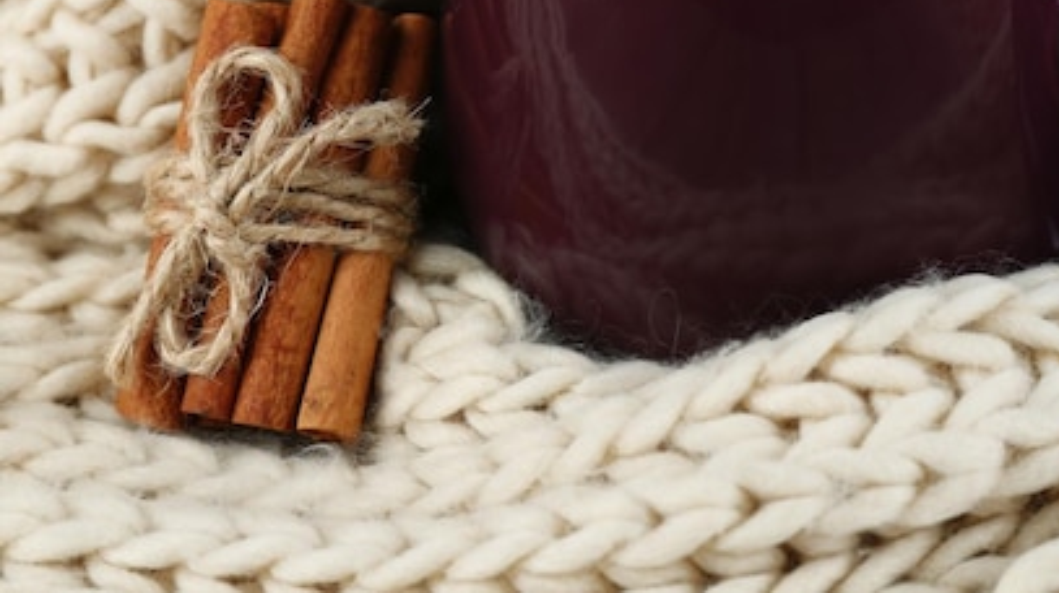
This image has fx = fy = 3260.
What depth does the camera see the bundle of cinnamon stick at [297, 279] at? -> Approximately 44.4 centimetres
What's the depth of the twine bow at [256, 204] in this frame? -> Approximately 43.9 centimetres
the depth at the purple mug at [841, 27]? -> Approximately 41.1 centimetres
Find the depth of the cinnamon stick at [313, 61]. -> Approximately 45.4 centimetres
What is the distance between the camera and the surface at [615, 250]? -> Approximately 43.4 centimetres
